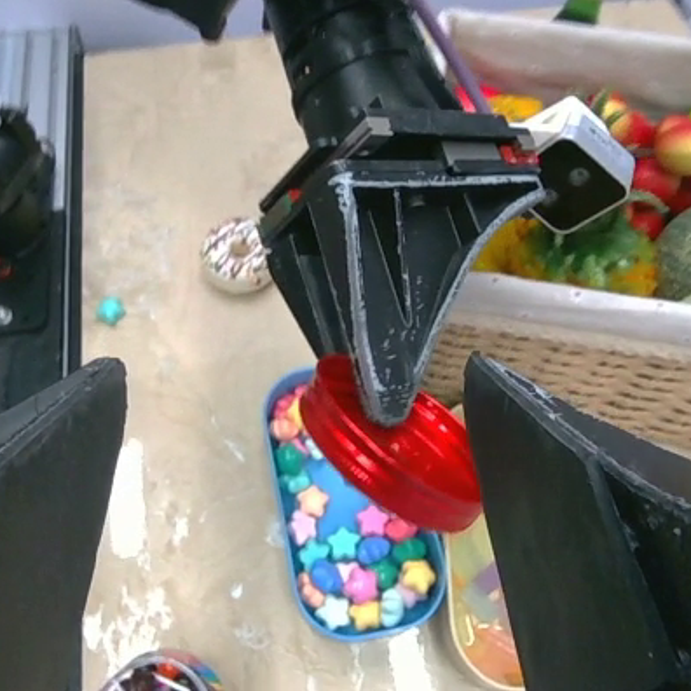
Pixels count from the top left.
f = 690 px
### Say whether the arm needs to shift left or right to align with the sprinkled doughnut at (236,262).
left

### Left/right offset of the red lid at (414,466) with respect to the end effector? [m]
right by 0.033

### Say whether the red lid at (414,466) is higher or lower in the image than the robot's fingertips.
lower

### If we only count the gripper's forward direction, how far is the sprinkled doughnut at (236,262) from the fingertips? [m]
0.308

